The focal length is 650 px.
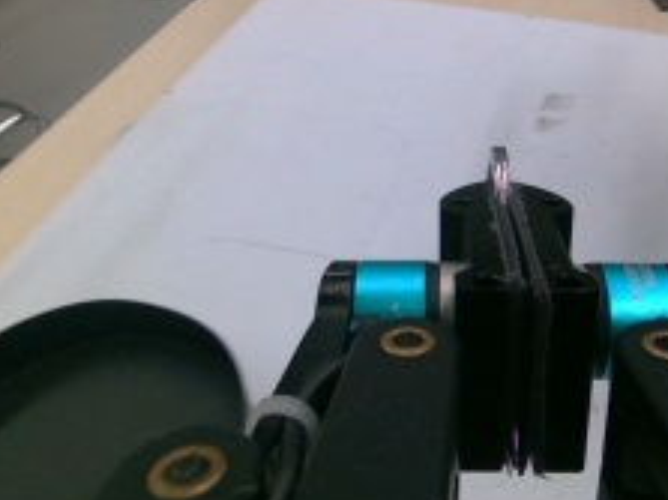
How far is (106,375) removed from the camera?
1.165ft

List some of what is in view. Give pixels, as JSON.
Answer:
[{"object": "thin metal ring", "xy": [498, 169]}]

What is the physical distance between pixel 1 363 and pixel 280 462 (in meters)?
0.327

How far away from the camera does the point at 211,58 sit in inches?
21.84

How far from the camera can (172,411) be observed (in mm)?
337

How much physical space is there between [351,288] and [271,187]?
0.355m

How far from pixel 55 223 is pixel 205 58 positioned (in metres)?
0.197

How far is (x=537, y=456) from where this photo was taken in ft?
0.279

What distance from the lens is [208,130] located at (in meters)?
0.488

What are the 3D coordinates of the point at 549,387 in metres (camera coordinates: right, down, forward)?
(0.028, 0.018, 0.082)

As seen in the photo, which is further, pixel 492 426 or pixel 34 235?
pixel 34 235

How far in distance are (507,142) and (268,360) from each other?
0.229 metres

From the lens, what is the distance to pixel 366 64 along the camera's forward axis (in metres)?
0.531

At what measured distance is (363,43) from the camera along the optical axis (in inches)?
21.77

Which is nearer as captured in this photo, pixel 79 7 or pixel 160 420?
pixel 160 420

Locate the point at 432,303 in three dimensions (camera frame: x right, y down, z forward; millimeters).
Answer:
(13, 7, 87)

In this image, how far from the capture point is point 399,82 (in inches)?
20.06

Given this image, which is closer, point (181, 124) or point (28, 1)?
point (181, 124)
